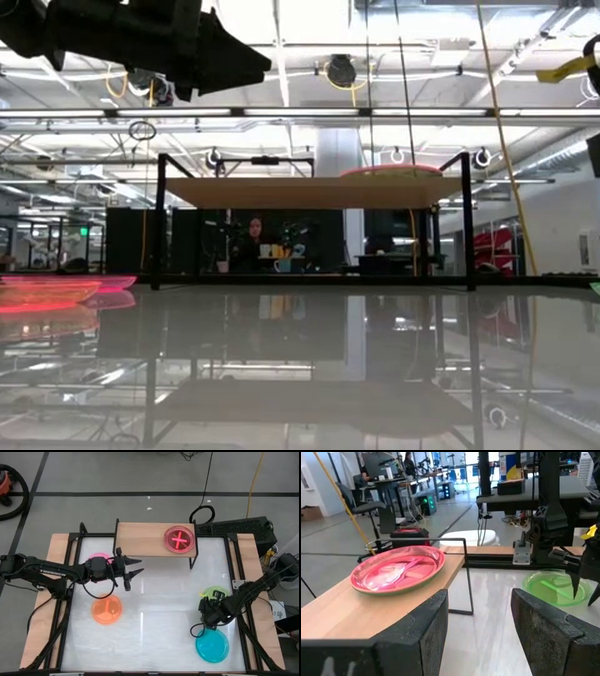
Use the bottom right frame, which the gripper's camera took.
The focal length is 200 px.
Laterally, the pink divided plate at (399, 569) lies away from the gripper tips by 11.8 cm to the left.
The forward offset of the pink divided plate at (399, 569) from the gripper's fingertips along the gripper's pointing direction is 22.8 cm.
